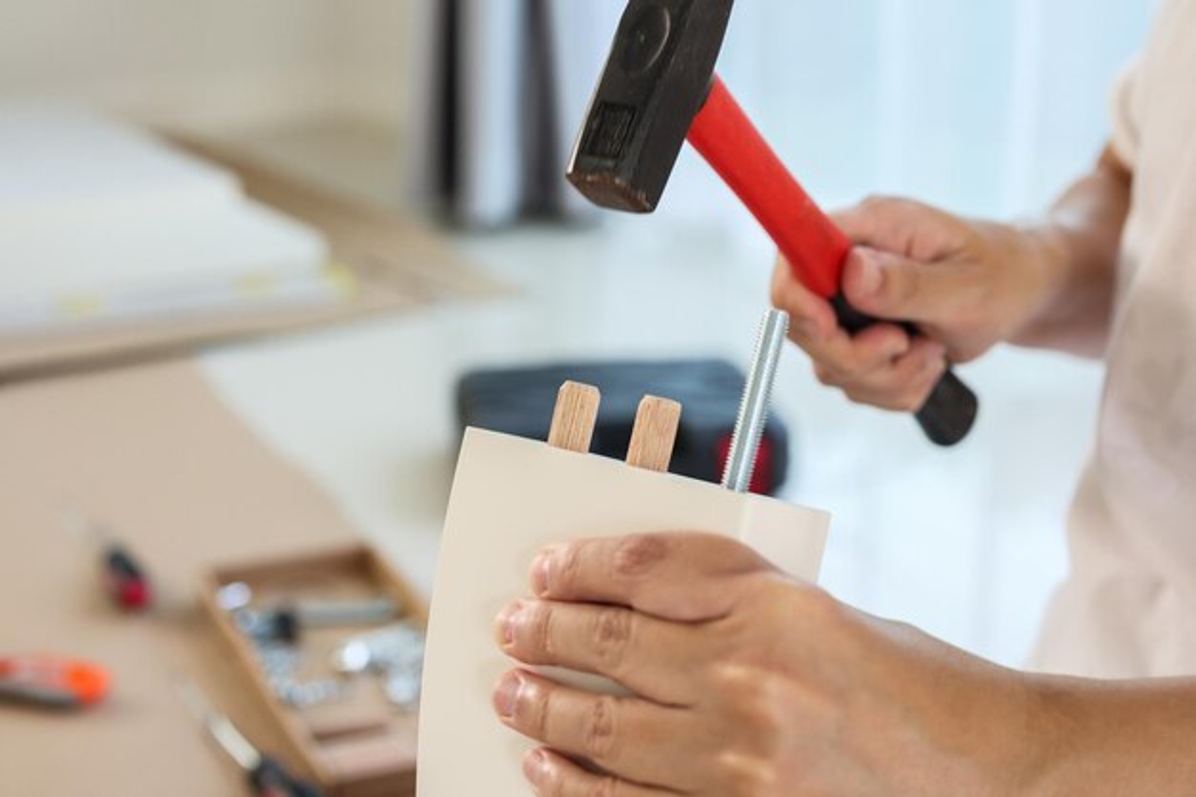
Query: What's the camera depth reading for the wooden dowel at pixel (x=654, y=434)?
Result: 0.797 m
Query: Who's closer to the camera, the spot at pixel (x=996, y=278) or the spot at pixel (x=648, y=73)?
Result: the spot at pixel (x=648, y=73)
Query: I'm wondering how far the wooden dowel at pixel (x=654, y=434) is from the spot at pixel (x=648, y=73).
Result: 0.123 m
